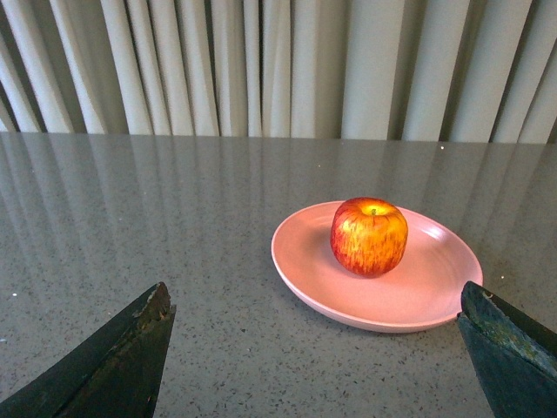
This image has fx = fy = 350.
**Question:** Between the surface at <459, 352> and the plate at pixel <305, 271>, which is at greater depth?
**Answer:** The plate at pixel <305, 271>

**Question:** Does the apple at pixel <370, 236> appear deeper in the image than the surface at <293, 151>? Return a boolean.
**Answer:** False

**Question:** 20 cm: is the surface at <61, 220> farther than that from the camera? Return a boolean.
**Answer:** True

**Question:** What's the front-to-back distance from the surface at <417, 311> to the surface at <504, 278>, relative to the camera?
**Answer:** 5 cm

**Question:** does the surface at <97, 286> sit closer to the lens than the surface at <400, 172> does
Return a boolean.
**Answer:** True

